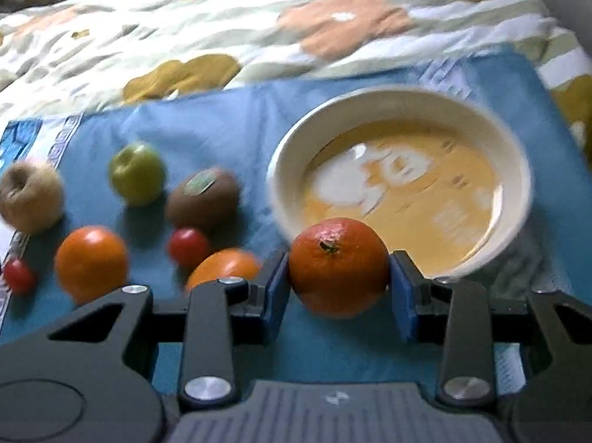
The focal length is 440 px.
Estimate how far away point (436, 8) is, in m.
0.95
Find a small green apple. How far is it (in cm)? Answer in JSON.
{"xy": [137, 170], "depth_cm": 34.8}
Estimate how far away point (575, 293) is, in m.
0.27
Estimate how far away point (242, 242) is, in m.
0.34
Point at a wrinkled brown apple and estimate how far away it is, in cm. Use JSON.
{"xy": [29, 192], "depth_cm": 32.3}
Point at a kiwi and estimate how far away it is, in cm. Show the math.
Location: (203, 202)
Edges: (198, 228), (208, 168)
Apparent size = √((208 − 198)² + (228 − 168)²) = 61 px
Physical size ≈ 4.9 cm
Depth = focal length × physical size ÷ apparent size = 440 × 4.9 ÷ 61 = 35.3 cm
